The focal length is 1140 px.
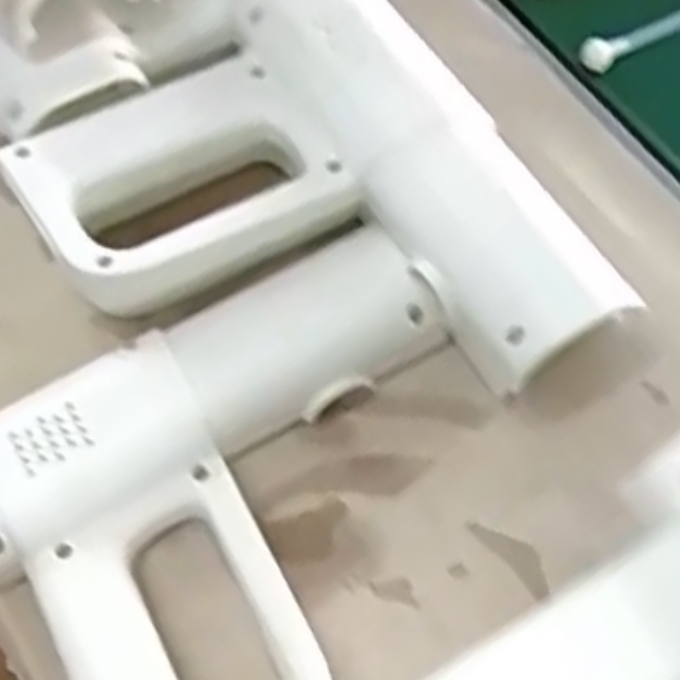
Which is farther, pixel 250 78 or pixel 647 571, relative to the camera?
pixel 250 78

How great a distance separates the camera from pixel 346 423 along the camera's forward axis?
0.463m

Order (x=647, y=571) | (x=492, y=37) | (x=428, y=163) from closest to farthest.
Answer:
1. (x=647, y=571)
2. (x=428, y=163)
3. (x=492, y=37)

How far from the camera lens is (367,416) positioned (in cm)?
46.5

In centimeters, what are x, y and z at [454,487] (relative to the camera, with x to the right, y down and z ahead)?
(4.5, 5.8, 44.8)

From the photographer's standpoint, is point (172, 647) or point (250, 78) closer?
point (172, 647)

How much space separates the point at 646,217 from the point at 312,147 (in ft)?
0.494

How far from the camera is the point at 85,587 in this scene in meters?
0.419

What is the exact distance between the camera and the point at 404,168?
0.456 meters

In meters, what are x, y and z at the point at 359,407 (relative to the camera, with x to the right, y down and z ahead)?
(0.008, 0.028, 0.466)

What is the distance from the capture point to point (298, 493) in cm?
44.9

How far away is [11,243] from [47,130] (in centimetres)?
6.3

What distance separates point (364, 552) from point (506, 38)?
25.4cm

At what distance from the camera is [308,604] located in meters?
0.429

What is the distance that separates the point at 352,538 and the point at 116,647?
0.098m

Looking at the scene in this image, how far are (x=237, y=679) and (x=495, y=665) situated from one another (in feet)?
0.488

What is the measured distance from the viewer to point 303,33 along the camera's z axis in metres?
0.477

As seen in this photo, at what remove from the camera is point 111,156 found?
46.7 cm

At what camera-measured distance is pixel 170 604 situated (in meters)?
0.423

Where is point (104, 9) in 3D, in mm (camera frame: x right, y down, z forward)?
(-101, -141, 495)

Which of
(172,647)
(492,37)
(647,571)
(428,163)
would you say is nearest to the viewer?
(647,571)

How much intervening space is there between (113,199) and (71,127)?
34mm

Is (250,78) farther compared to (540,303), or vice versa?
(250,78)
